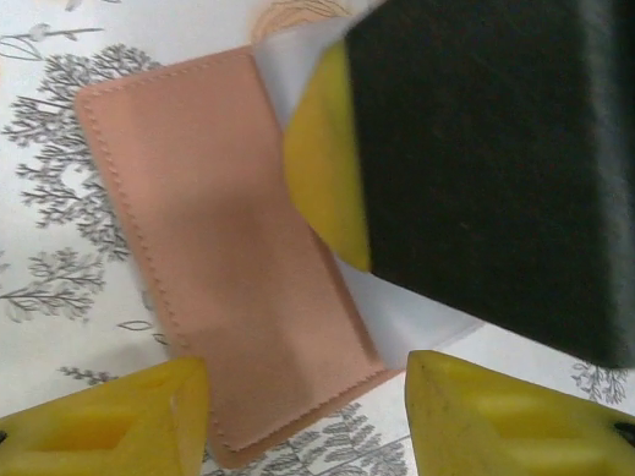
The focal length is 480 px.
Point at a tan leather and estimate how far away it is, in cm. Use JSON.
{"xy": [250, 294], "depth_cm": 12.9}
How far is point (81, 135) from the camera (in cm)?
12.8
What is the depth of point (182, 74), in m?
0.136
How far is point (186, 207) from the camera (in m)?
0.129
